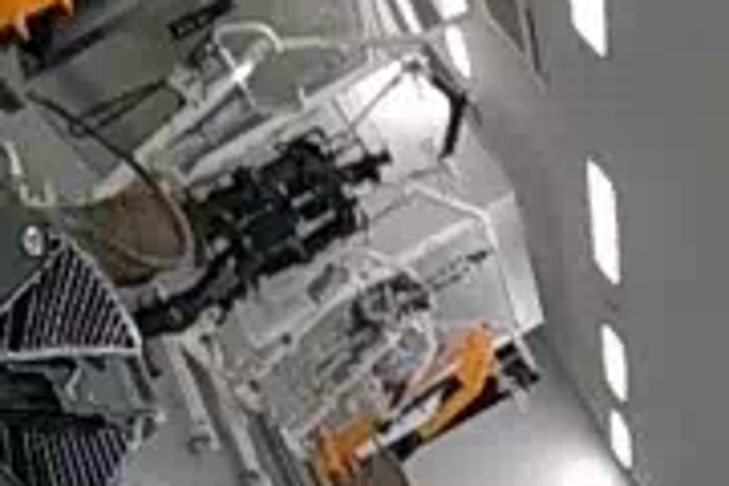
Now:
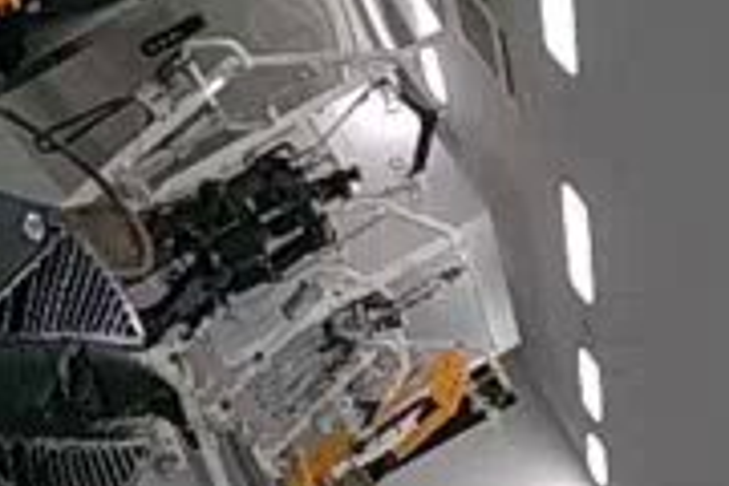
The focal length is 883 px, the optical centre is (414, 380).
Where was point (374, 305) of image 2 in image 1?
[402, 288]
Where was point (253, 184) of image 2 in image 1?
[285, 170]
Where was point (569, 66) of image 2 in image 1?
[597, 47]
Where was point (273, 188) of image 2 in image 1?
[305, 173]
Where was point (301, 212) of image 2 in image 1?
[332, 196]
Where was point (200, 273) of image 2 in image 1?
[234, 256]
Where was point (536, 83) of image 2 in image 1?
[564, 62]
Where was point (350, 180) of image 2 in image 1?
[380, 164]
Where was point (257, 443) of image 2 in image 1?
[284, 424]
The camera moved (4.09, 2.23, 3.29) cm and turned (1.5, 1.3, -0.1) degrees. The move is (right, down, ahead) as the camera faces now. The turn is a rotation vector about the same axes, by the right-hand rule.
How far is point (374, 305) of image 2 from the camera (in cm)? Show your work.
Match in image 1: (402, 288)
Lens distortion: small
Without the rotation = (402, 288) rotated by (-1.5, -1.3, 0.1) degrees = (382, 311)
Disparity in x = 382 - 374 = 8 px, too small to triangulate
Depth by eye: about 461.6 cm
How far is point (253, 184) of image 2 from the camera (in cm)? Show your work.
Match in image 1: (285, 170)
Lens distortion: small
Without the rotation = (285, 170) rotated by (-1.5, -1.3, 0.1) degrees = (266, 193)
Disparity in x = 266 - 253 = 13 px
Pixels from centre = 266 - 414 = -148 px
Depth = (focal length * move right - pixels from centre * move ahead) / disparity = (883 * 4.09 - (-148) * 3.29) / 13 = (3611.47 - (-486.92)) / 13 = 4098.39 / 13 = 315.3 cm
